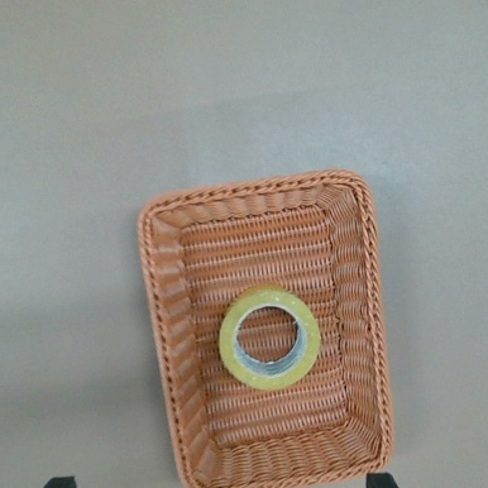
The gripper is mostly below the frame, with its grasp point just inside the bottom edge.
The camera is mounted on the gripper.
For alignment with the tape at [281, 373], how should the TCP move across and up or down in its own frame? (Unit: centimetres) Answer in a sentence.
Move the gripper 4 centimetres to the right and 6 centimetres down.
